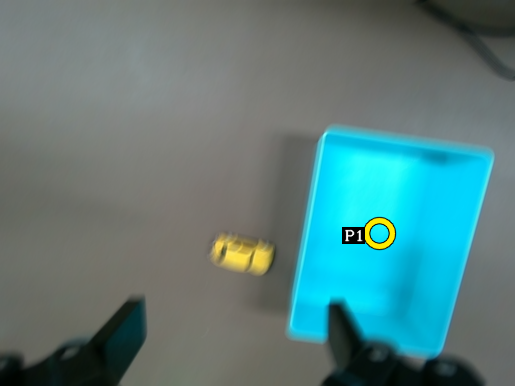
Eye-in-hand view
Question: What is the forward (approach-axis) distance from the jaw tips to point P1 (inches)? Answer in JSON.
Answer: {"result_in": 15.1}

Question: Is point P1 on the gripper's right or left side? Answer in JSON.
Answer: {"result": "right"}

